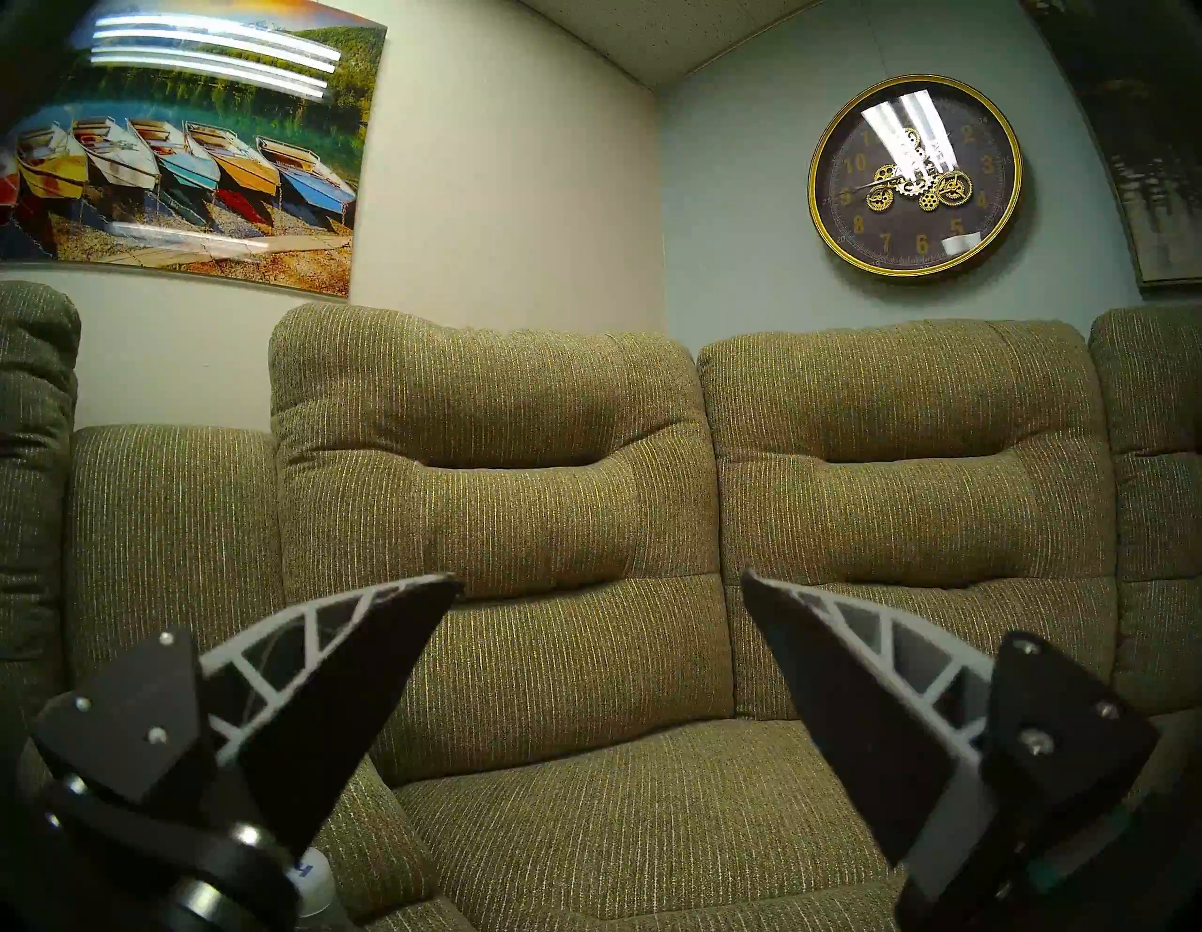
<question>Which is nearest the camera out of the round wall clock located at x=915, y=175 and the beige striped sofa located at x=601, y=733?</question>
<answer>The beige striped sofa.</answer>
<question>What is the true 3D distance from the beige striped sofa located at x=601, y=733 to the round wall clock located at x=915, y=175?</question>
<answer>148.1 cm.</answer>
